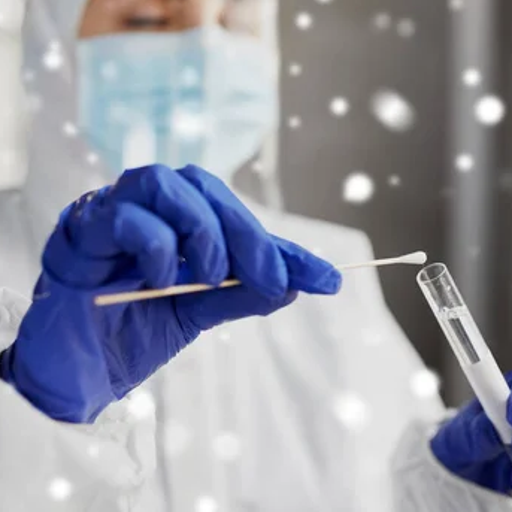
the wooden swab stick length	15.2 centimetres
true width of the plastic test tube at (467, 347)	1.5 centimetres
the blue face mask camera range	82.6 centimetres
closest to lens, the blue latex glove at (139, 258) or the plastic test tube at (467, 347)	the blue latex glove
